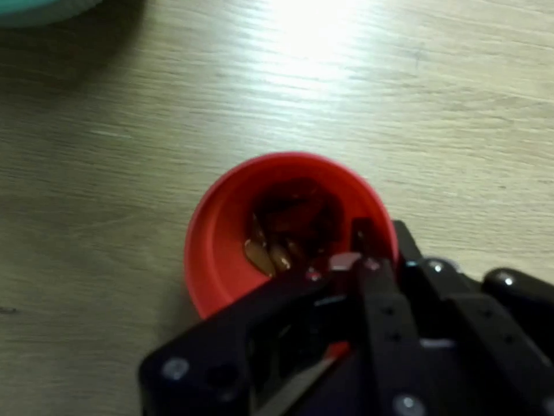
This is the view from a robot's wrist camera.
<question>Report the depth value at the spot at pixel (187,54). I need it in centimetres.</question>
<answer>24.7</answer>
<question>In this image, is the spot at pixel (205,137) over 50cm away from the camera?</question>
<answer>No.</answer>
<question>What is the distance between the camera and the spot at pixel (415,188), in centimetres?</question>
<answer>26.6</answer>
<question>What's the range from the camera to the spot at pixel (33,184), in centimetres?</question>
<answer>24.1</answer>
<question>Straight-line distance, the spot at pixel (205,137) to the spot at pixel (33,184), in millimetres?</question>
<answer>98</answer>
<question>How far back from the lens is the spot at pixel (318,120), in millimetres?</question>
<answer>257</answer>
